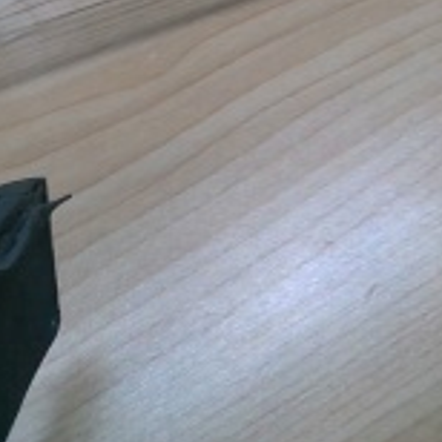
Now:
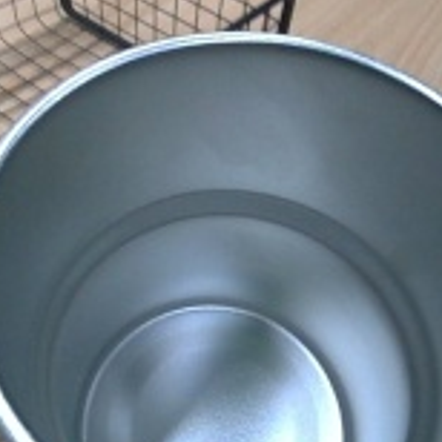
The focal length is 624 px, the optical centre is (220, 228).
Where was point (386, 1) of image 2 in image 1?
out of view
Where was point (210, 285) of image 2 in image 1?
out of view
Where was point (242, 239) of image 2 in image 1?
out of view
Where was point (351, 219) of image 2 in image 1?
out of view
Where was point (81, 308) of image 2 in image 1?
out of view
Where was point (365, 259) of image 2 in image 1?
out of view
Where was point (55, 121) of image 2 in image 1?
out of view
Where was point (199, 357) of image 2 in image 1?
out of view
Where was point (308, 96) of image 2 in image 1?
out of view
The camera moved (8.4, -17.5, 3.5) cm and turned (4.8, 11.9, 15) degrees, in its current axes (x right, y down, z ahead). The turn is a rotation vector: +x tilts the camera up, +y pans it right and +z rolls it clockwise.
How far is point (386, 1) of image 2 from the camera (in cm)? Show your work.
Same point in image 1: out of view, so can't triangulate
Estimated depth ≈ 41.0 cm
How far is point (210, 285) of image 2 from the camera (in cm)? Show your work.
Same point in image 1: out of view, so can't triangulate
Estimated depth ≈ 12.5 cm
